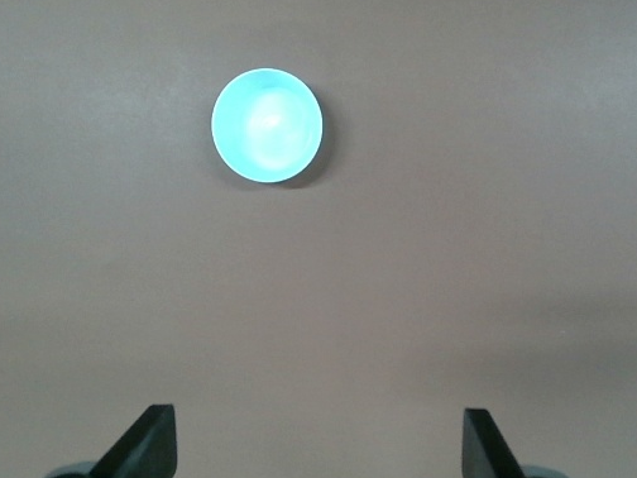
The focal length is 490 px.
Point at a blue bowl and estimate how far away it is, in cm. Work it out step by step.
Pixel: (267, 115)
Edge pixels: (266, 68), (266, 181)
Span in the image = 181 - 68 = 113 px
Real span: about 12.1 cm
Depth = focal length * real span / span in the image = 490 * 12.1 / 113 = 52.5 cm
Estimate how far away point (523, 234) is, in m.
0.56
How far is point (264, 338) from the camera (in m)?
0.59
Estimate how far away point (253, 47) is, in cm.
55.1
